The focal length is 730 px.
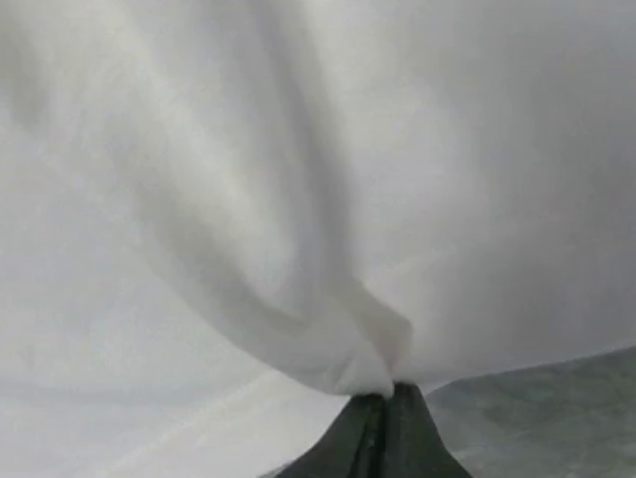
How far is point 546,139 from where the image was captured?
11.4cm

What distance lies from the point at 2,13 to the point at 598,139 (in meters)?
0.09

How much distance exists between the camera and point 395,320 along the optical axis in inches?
5.63

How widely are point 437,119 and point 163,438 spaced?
0.348 ft

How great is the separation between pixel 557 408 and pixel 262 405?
0.07 m

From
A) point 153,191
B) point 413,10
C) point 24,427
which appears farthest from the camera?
point 24,427

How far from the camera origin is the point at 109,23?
0.368ft

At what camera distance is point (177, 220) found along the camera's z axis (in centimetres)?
13.2

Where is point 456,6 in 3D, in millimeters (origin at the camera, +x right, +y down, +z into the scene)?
(19, -32, 103)

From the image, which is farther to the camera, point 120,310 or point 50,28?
point 120,310

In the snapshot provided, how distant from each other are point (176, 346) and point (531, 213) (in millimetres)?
76

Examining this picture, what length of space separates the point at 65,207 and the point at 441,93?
6.9 cm

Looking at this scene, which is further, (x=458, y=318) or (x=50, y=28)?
(x=458, y=318)

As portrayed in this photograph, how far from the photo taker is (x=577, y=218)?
0.12m

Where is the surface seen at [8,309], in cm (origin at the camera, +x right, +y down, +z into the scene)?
(-6.0, 1.4, 15.1)

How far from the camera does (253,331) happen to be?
14.7 centimetres

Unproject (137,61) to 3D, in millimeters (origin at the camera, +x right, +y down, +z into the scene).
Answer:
(-26, -26, 115)

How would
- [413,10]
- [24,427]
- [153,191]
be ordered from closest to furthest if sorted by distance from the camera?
[413,10] < [153,191] < [24,427]

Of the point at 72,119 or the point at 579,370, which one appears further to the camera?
the point at 579,370

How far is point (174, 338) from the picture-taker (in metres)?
0.15

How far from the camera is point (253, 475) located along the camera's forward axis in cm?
18.2

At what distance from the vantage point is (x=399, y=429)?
11.2 cm
